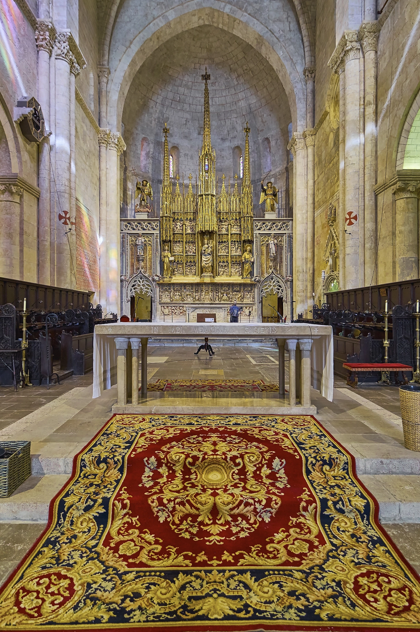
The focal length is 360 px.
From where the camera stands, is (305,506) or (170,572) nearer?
(170,572)

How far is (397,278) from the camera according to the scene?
10.4 meters

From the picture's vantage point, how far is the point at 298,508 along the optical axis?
278 centimetres

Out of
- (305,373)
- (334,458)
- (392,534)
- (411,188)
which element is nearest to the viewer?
(392,534)

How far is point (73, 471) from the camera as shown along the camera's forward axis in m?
3.13

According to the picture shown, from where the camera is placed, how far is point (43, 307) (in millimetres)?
9878

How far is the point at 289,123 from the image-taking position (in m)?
20.2

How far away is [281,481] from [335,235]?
12.8m

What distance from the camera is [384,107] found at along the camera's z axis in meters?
10.9

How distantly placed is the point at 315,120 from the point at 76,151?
11260 mm

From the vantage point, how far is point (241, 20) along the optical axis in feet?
56.9

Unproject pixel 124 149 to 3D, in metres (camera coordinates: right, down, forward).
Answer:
(-4.49, -8.71, 18.66)

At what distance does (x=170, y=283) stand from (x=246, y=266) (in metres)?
3.90

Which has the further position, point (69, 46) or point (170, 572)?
point (69, 46)

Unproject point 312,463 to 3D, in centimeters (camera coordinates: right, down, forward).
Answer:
(90, 129, 325)

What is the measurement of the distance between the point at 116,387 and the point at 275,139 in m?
19.9

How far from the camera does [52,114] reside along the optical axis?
11398 mm

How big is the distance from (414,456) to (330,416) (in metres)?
1.24

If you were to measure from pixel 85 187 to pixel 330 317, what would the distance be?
11.2 metres

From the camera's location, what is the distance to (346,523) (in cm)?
264

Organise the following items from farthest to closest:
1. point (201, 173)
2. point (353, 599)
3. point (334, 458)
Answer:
point (201, 173) → point (334, 458) → point (353, 599)

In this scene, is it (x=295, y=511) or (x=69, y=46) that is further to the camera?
(x=69, y=46)

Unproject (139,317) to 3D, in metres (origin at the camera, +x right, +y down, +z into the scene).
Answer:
(-4.07, 0.04, 20.92)
